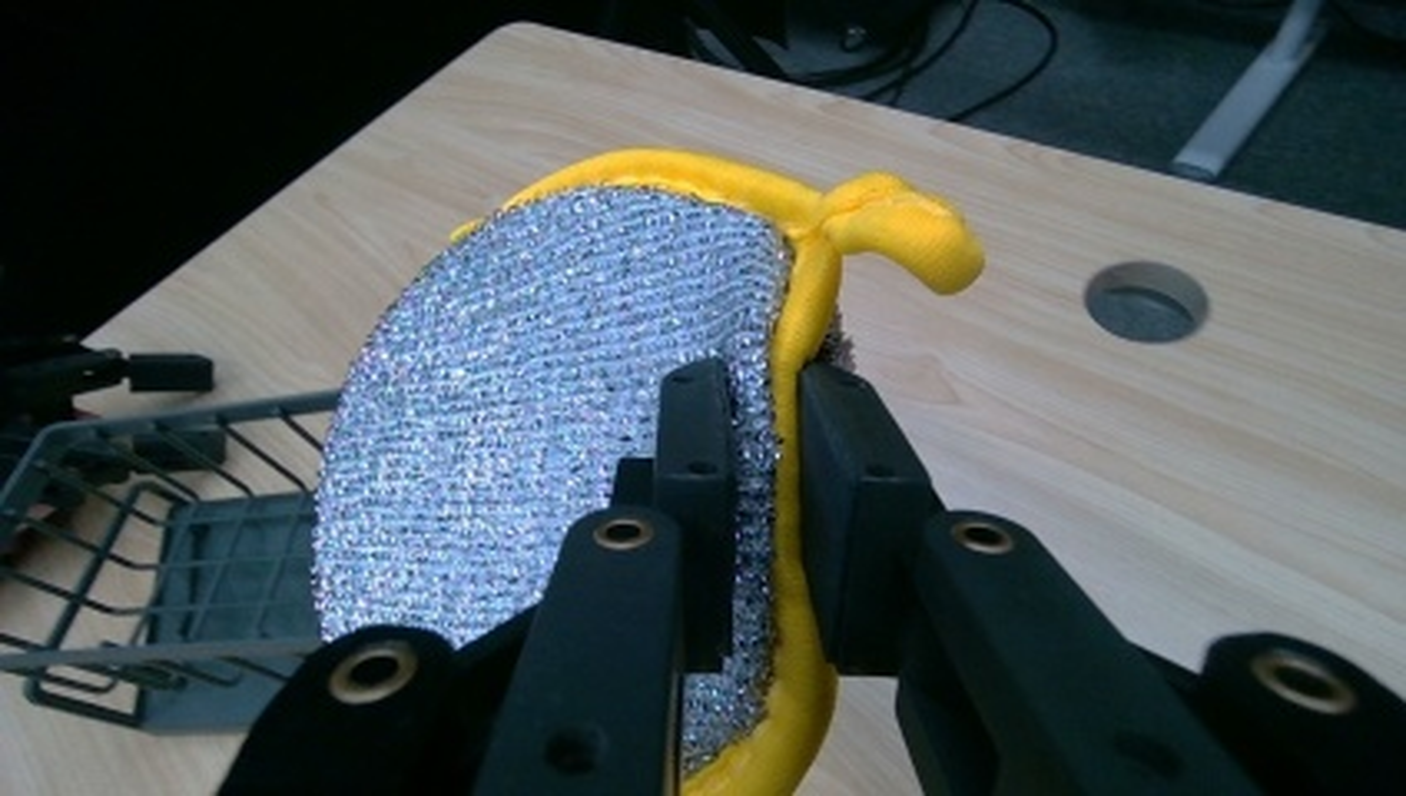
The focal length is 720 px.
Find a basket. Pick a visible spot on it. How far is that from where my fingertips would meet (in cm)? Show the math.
Where the fingertips would meet: at (758, 439), depth ≈ 11.2 cm
Basket: at (157, 618), depth ≈ 29.3 cm
Forward = object depth − fingertip depth = 29.3 − 11.2 = 18.1 cm
Right of the fingertips ≈ -23.2 cm
Down from the fingertips ≈ 8.4 cm
Distance = √(forward² + right² + down²) = √(18.1² + (-23.2)² + 8.4²) = 30.6 cm
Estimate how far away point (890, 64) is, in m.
1.51
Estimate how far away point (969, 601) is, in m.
0.06
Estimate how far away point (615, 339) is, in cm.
10.6
